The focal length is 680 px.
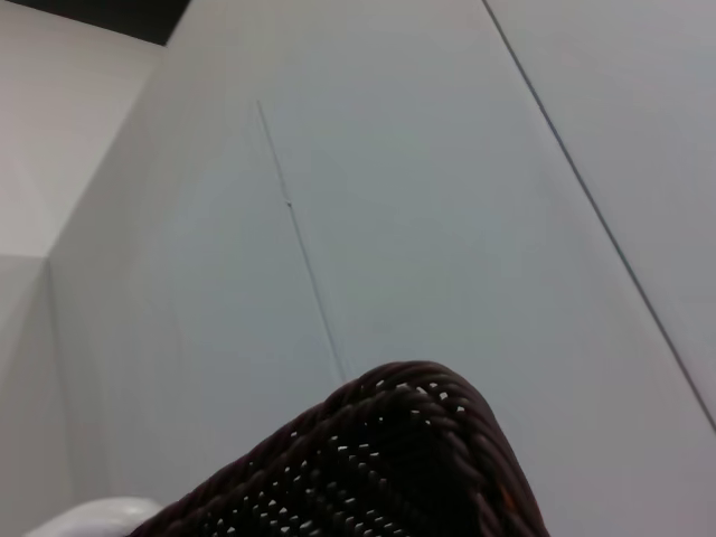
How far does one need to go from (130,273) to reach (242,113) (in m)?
0.423

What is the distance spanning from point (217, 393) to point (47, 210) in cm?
95.4

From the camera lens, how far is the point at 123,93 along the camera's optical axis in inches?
83.99

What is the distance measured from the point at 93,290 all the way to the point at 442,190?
3.093 ft

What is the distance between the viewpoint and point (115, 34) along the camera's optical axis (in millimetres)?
2309

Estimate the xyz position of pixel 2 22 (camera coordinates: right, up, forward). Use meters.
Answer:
(-1.104, 0.753, 2.075)

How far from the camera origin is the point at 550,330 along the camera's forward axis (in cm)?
61.5

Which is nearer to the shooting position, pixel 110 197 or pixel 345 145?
pixel 345 145

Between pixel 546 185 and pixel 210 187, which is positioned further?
pixel 210 187

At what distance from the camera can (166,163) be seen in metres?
1.245

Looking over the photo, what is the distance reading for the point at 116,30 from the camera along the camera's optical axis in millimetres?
2343

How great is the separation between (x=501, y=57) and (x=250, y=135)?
0.465 meters

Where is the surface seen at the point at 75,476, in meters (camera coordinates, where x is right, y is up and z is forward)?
(-0.566, -0.402, 1.335)

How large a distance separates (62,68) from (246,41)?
1.253m

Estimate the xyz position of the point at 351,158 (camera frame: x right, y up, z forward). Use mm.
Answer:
(-17, 140, 849)

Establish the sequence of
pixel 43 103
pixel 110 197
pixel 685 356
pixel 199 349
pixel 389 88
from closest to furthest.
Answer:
pixel 685 356, pixel 389 88, pixel 199 349, pixel 110 197, pixel 43 103

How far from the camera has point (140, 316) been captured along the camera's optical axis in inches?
48.51

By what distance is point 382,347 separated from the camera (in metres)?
0.772

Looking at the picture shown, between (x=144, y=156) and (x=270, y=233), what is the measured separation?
0.493 meters

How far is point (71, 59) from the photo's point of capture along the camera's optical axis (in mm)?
2119

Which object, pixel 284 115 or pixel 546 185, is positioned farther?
pixel 284 115

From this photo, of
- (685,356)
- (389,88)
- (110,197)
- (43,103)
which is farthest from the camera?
(43,103)

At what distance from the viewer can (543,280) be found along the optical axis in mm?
627
